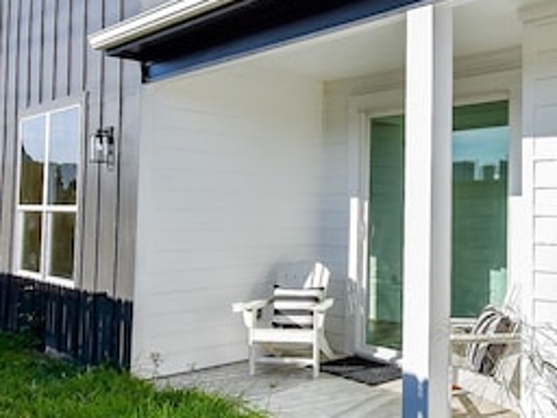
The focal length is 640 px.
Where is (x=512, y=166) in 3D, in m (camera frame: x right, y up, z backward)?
(1.70, 0.31, -4.42)

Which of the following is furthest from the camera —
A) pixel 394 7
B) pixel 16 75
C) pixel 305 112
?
pixel 16 75

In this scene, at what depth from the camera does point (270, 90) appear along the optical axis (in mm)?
5814

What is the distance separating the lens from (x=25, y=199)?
7.09m

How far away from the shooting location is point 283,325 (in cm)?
560

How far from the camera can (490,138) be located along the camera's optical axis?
4688 mm

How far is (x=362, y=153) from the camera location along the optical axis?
5.77 meters

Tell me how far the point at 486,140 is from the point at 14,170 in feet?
16.7

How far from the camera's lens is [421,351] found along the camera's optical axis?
306 cm

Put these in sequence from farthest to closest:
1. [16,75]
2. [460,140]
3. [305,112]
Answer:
[16,75] → [305,112] → [460,140]

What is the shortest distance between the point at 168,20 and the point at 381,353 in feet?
10.6

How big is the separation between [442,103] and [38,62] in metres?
5.04

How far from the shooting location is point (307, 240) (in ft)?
20.0

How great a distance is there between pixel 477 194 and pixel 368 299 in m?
1.48

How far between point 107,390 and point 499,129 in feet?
11.0

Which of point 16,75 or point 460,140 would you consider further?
point 16,75

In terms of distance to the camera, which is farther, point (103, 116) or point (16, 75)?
point (16, 75)

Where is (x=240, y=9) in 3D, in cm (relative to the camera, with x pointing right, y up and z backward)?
(-22, 131, -425)

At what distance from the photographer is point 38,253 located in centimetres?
687

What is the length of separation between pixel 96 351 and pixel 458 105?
3578mm

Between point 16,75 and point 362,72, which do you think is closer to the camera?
point 362,72

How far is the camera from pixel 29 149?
707 centimetres

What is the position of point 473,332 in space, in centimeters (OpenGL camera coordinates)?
(133, -83, -419)
